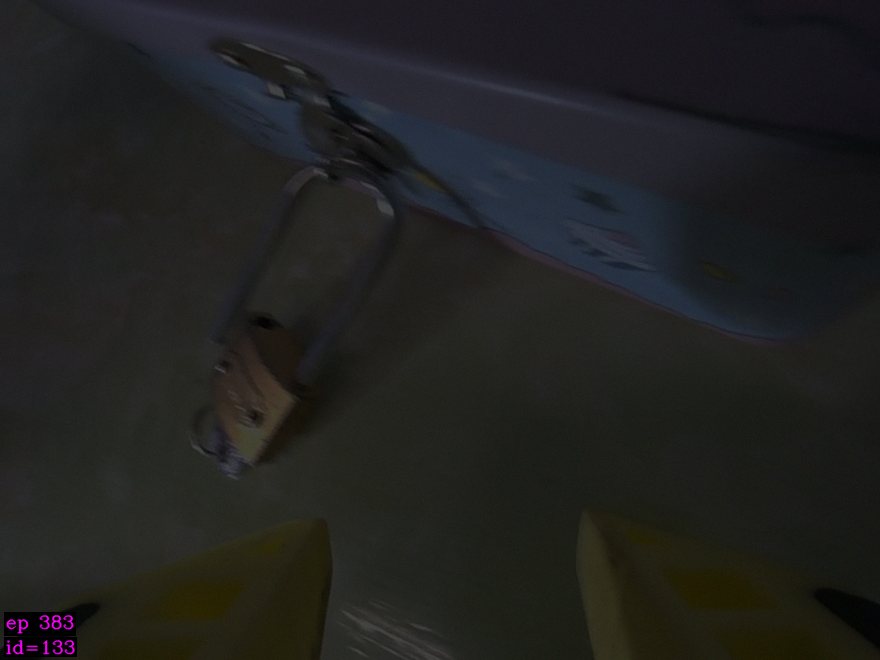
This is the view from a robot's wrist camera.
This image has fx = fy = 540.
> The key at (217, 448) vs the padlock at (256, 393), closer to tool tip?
padlock
